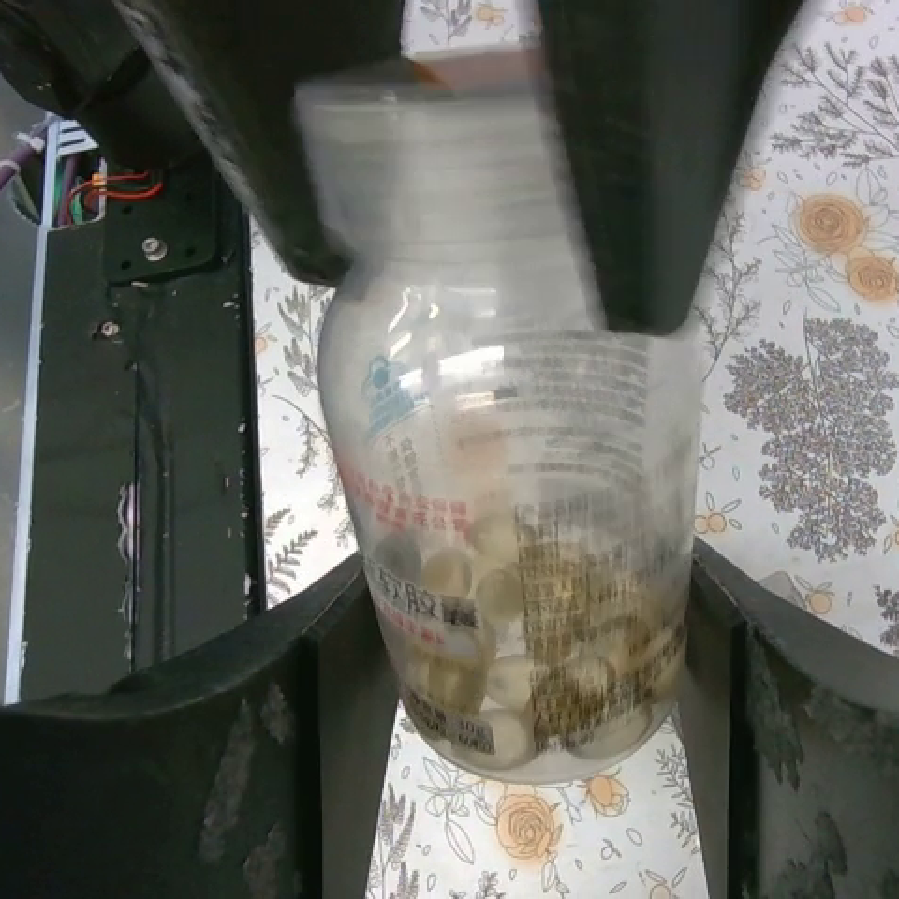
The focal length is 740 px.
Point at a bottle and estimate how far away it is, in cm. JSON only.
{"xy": [515, 441], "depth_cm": 7.8}
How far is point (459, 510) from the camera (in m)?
0.082
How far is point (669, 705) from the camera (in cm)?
12.2
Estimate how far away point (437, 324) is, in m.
0.073
